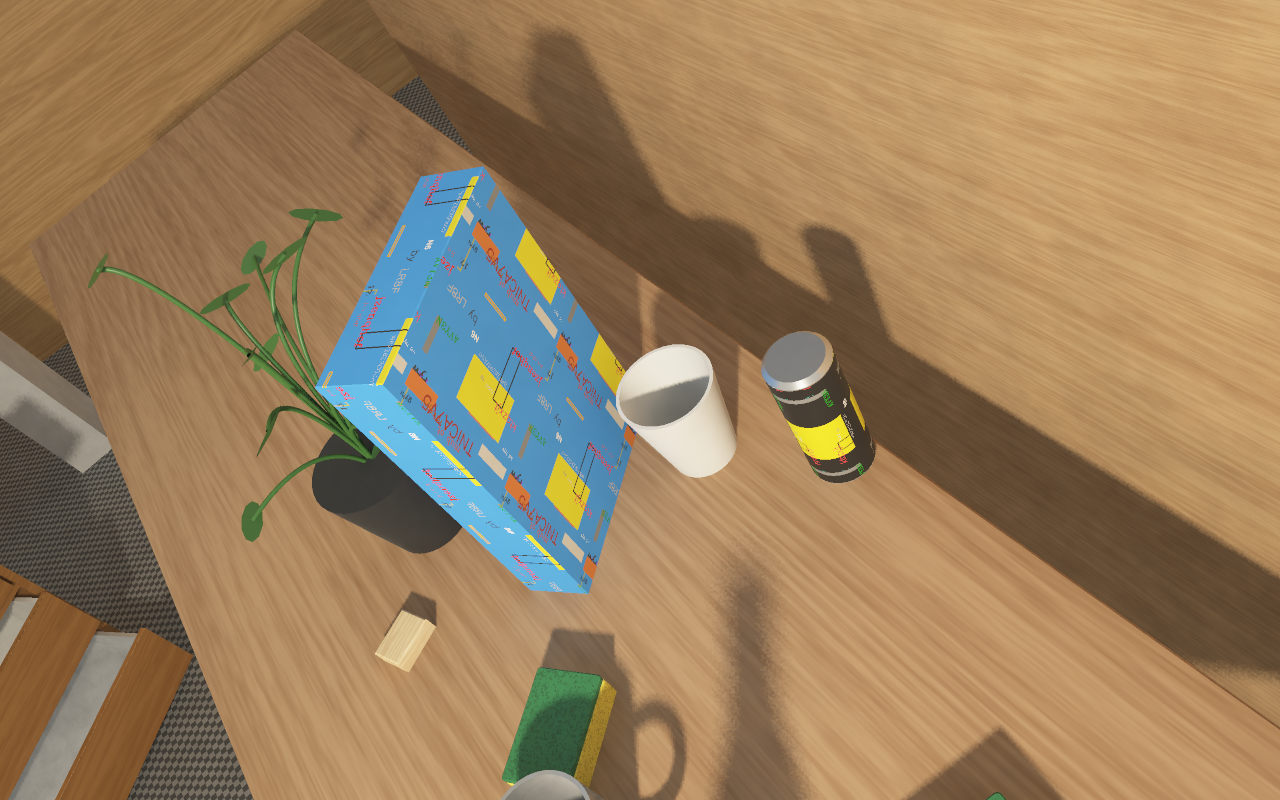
Looking through the camera, the can seen at (819, 406) is about 74.8 centimeters away.
The box seen at (487, 382) appears at a camera distance of 75.0 centimeters.
The distance of the block seen at (405, 640) from the cup seen at (671, 397) is about 30.6 centimeters.
